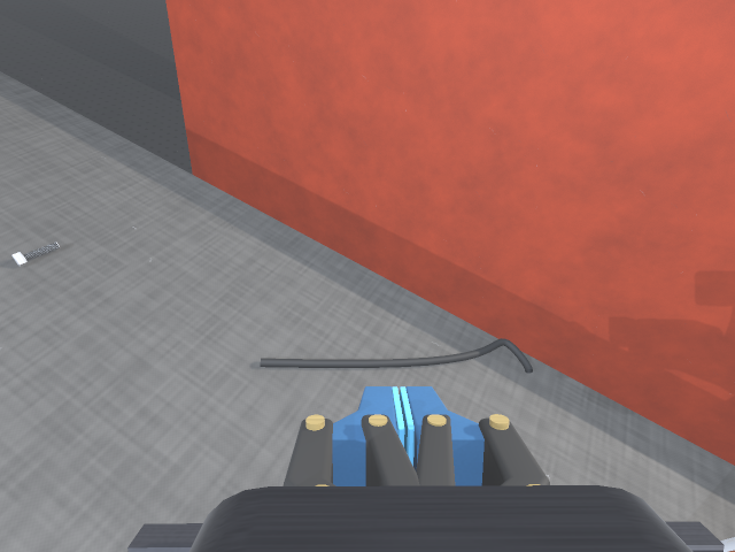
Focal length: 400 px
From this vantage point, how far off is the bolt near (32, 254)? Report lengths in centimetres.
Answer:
31.3
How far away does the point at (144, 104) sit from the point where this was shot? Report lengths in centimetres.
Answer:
164.9
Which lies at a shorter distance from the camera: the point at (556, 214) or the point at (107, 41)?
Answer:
point at (556, 214)
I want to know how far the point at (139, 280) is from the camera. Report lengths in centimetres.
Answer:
32.2
